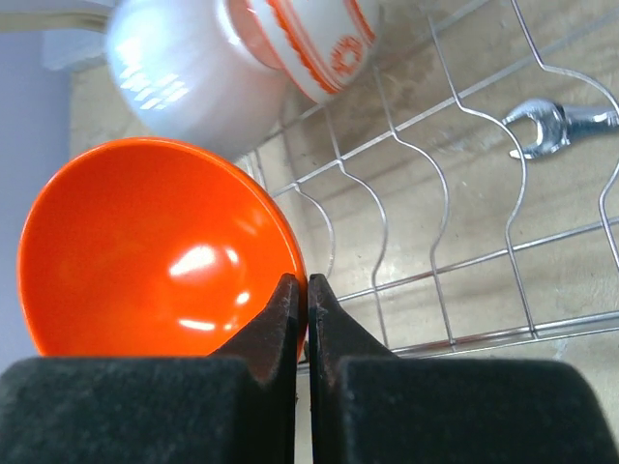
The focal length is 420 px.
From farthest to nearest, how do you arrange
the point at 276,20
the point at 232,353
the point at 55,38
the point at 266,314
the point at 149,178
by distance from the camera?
1. the point at 55,38
2. the point at 276,20
3. the point at 149,178
4. the point at 266,314
5. the point at 232,353

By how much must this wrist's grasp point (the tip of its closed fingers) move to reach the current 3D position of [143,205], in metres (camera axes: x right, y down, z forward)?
(-0.065, -0.028, 0.021)

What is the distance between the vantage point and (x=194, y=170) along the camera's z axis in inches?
6.11

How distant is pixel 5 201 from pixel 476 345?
690 millimetres

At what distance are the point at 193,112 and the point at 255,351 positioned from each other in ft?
0.598

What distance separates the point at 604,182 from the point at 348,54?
0.472 ft

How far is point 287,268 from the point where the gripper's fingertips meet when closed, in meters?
0.012

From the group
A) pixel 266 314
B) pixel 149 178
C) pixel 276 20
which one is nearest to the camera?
pixel 266 314

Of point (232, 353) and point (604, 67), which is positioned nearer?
point (232, 353)

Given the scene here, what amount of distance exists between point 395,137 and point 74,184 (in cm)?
20.0

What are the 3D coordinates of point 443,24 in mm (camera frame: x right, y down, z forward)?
(85, -132, 268)

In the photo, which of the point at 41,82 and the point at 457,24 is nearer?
the point at 457,24

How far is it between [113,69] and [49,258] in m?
0.129

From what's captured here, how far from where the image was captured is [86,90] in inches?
24.87

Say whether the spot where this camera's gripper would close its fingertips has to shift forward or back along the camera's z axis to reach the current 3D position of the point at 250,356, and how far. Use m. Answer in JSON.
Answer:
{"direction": "back", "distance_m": 0.071}

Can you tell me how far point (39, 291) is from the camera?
0.164 m

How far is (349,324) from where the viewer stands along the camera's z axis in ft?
0.318

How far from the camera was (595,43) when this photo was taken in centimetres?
21.4

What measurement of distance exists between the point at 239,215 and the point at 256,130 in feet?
0.313

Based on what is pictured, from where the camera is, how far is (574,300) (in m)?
0.216

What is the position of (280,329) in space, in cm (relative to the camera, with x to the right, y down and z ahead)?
(-0.6, 2.2, 9.4)

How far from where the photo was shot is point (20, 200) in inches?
25.49

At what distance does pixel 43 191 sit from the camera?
15.2 cm

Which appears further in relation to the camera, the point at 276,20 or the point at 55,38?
the point at 55,38

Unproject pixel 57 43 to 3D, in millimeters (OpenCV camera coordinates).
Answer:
(-368, -275, 611)

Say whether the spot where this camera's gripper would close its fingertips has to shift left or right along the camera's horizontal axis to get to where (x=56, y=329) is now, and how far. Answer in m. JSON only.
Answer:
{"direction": "left", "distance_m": 0.100}

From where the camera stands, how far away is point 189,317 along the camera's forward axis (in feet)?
0.603
